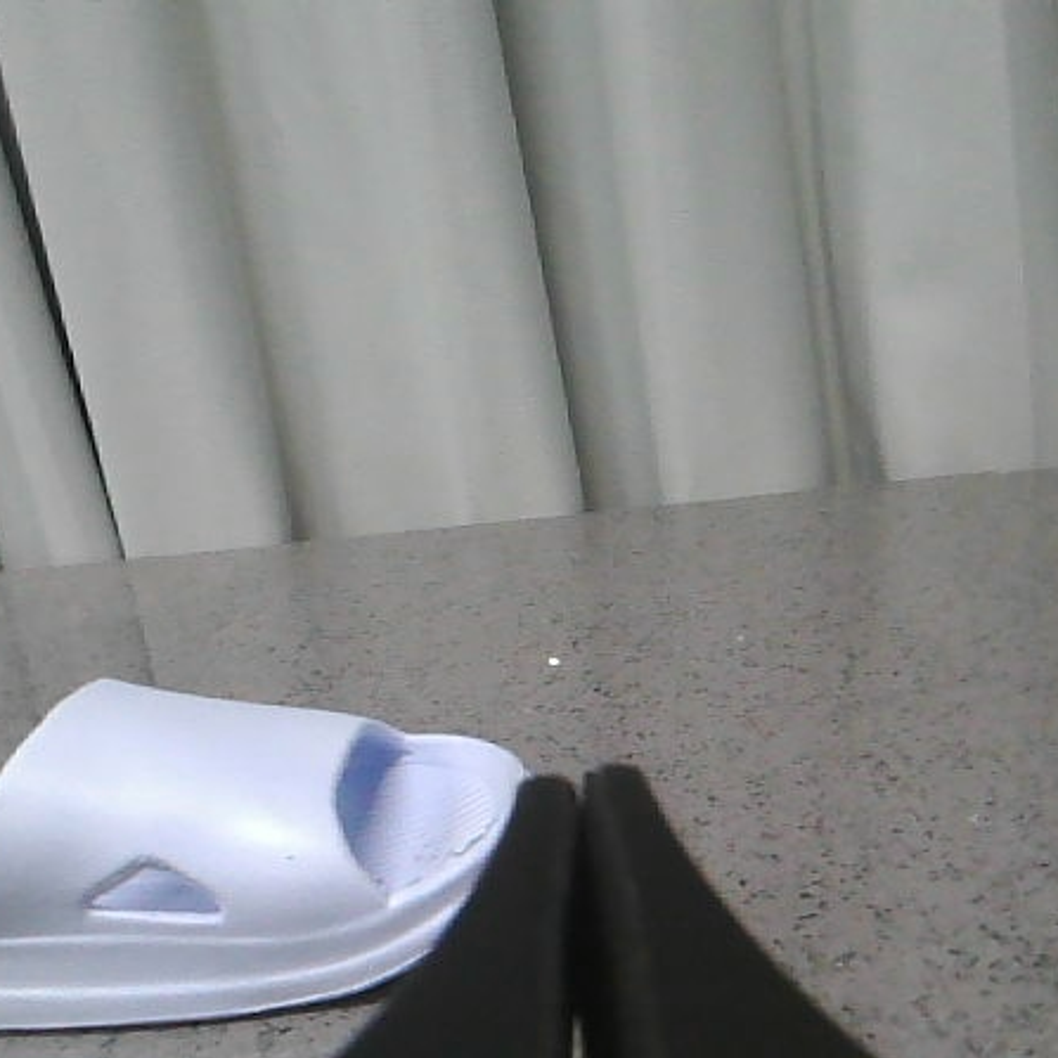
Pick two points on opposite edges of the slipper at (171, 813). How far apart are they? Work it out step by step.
Physical size ≈ 8.7 cm
Edge pixels: (171, 694), (171, 1018)
Size in the image = 1018 − 694 = 324 px
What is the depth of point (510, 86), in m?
0.601
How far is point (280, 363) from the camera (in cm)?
65.5
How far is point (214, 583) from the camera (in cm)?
60.1
